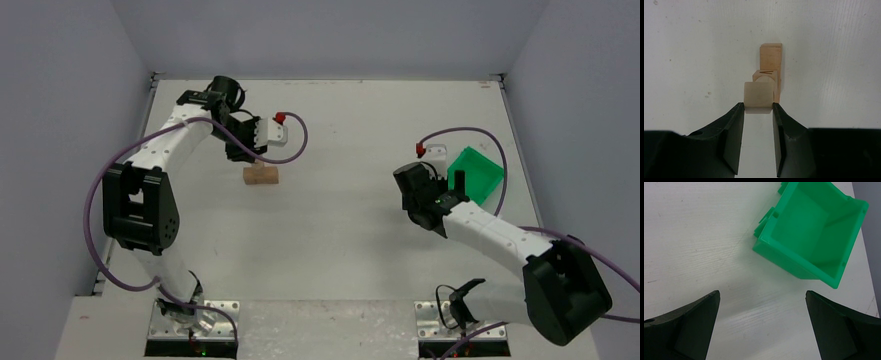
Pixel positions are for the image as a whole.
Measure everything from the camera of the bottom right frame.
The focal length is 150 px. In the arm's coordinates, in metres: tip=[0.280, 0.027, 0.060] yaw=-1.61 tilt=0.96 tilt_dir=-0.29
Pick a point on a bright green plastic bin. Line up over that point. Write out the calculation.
Bright green plastic bin: pixel (812, 234)
Spot straight below the gripper: (748, 287)
Gap right in the picture ≈ 0.117 m
Gap up in the picture ≈ 0.093 m
Picture right, in the arm's axes = (cos(yaw), sin(yaw)) = (cos(-1.61), sin(-1.61)) = (-0.039, -0.999)
Picture up, in the arm's axes = (-sin(yaw), cos(yaw)) = (0.999, -0.039)
Move = gap right * picture right + gap up * picture up = 0.117 * (-0.039, -0.999) + 0.093 * (0.999, -0.039) = (0.088, -0.121) m
Goal = tip + move = (0.280, 0.027) + (0.088, -0.121) = (0.368, -0.094) m
Length of the move = sqrt(0.088^2 + (-0.121)^2) = 0.150 m
Lined up before the move (within 0.02 m)? 0.150 >= 0.02, so no
